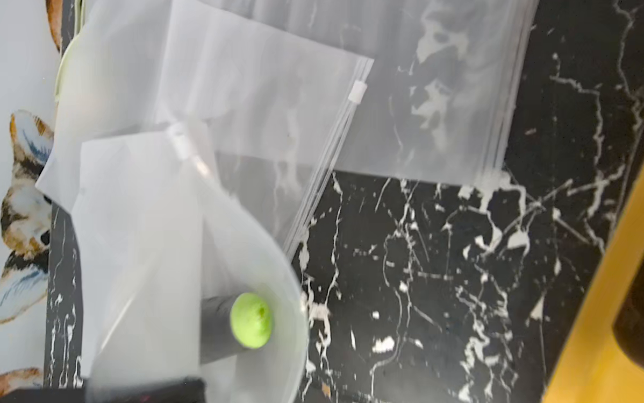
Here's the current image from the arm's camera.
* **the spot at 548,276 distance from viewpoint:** 7.2 inches
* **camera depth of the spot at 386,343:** 8.6 inches
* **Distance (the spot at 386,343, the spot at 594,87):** 6.2 inches
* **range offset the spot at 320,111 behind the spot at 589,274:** 3.0 inches
